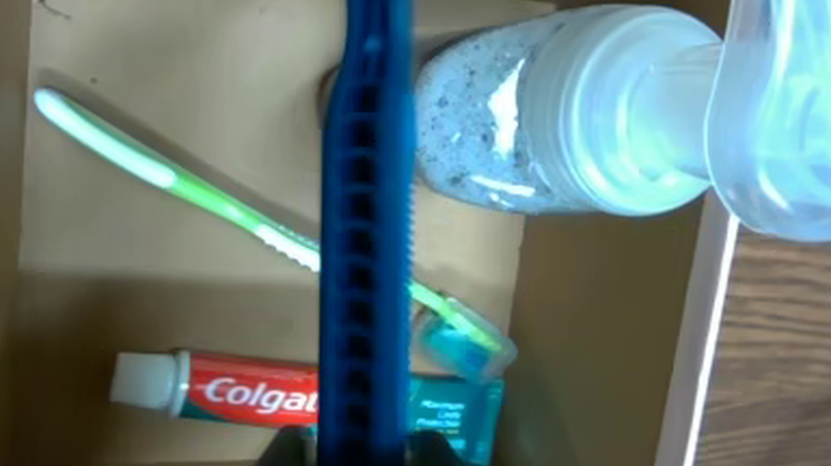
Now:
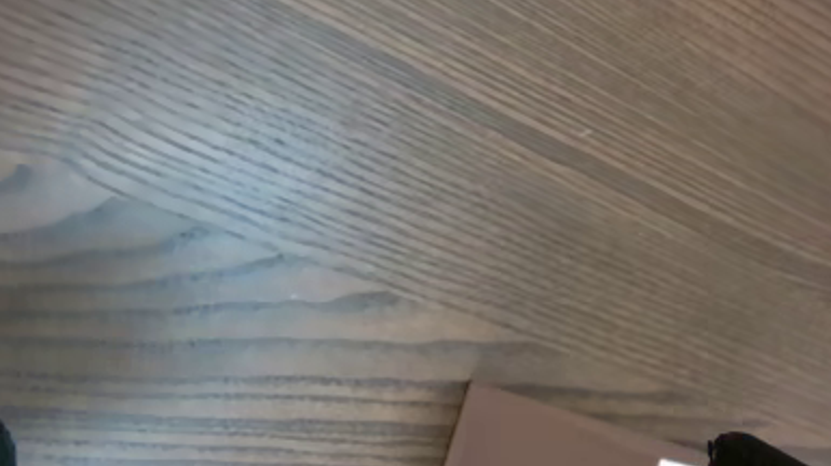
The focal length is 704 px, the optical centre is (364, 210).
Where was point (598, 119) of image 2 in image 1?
out of view
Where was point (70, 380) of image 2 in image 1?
out of view
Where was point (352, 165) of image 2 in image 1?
out of view
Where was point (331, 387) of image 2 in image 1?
out of view
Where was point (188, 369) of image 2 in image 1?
out of view
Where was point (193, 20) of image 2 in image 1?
out of view
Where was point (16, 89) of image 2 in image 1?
out of view
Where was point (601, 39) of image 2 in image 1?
out of view
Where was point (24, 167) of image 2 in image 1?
out of view
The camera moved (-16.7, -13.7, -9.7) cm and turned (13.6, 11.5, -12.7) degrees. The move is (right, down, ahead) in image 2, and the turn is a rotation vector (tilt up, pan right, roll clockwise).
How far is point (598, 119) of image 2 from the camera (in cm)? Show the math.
Match in image 1: out of view, so can't triangulate
Depth ≈ 33.6 cm
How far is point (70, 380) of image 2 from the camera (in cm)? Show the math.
Match in image 1: out of view, so can't triangulate
Depth ≈ 23.5 cm
